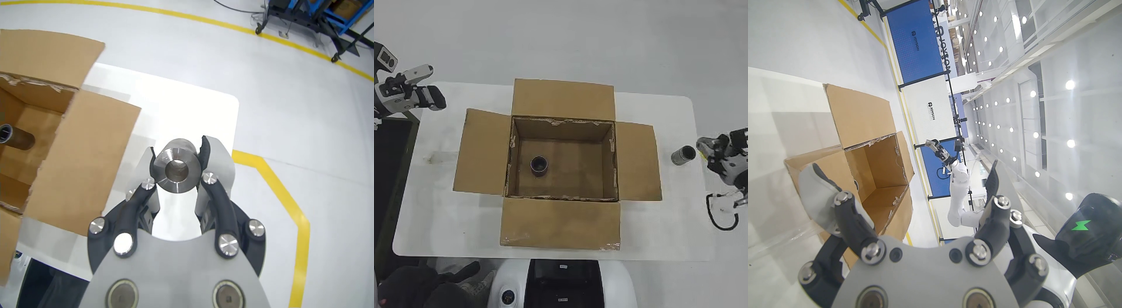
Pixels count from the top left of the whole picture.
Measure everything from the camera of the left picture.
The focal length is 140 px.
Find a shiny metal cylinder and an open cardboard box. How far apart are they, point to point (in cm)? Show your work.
Shiny metal cylinder: pixel (178, 171), depth ≈ 10.2 cm
Open cardboard box: pixel (85, 152), depth ≈ 22.6 cm
Gap across the image ≈ 15.6 cm
Depth gap = 22.6 - 10.2 = 12.4 cm
Total distance = sqrt(gap across the image^2 + depth gap^2) = sqrt(15.6^2 + 12.4^2) = 19.9 cm
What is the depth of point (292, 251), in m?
0.840
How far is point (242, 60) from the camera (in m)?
1.322
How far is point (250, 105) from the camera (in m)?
1.177
